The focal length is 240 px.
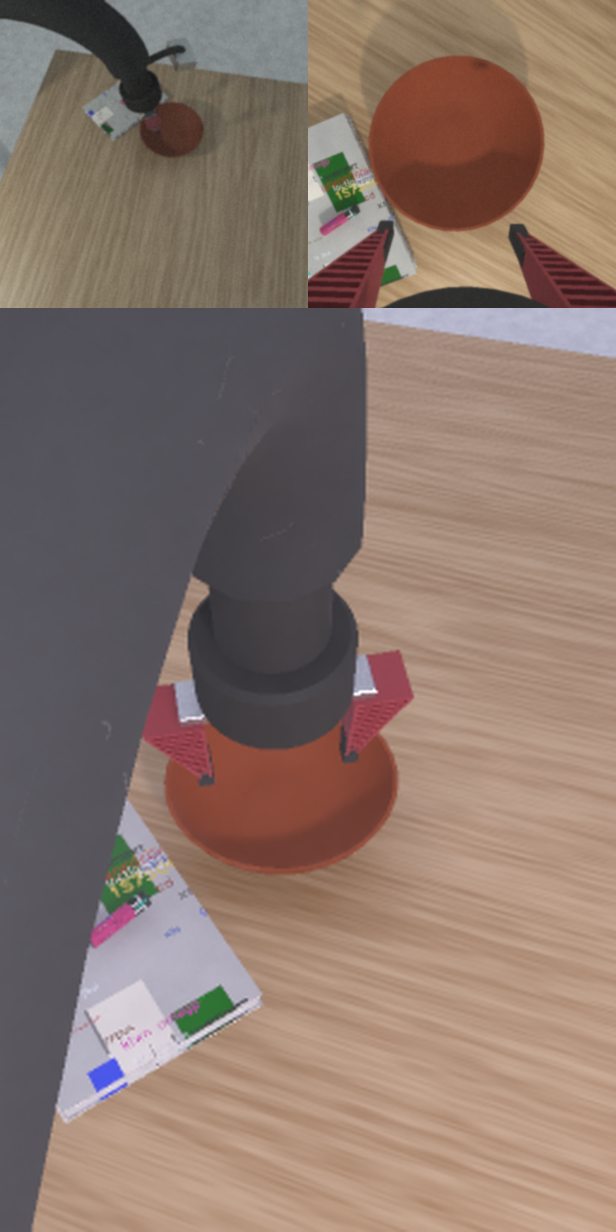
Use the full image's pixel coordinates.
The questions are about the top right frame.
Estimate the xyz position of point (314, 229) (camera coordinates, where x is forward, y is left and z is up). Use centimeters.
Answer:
(22.7, 15.6, -7.9)

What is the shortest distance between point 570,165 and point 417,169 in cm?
16.2

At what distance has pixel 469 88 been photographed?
0.230m

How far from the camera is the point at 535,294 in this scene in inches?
4.55

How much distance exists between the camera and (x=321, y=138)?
21.8 cm

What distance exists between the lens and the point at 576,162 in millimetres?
270

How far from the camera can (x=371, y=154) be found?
0.200 metres

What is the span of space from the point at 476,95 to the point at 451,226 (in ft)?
0.414

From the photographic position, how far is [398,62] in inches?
9.18

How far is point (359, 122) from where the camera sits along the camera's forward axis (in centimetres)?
23.4

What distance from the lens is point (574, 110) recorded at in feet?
0.862

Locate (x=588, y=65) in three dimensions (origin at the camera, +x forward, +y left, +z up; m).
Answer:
(0.259, -0.122, 0.086)
